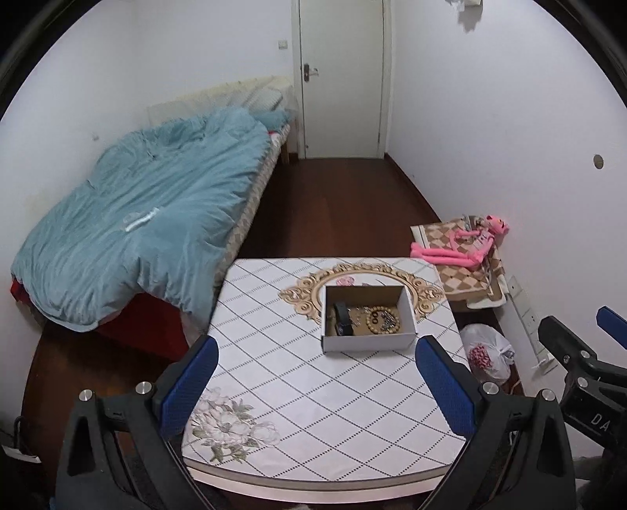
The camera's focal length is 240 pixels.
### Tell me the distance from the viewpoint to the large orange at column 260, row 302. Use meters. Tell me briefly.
This photo doesn't show any large orange.

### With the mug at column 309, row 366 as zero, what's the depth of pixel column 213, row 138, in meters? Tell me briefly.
I don't see a mug.

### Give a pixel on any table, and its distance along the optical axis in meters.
column 314, row 412, 0.374 m

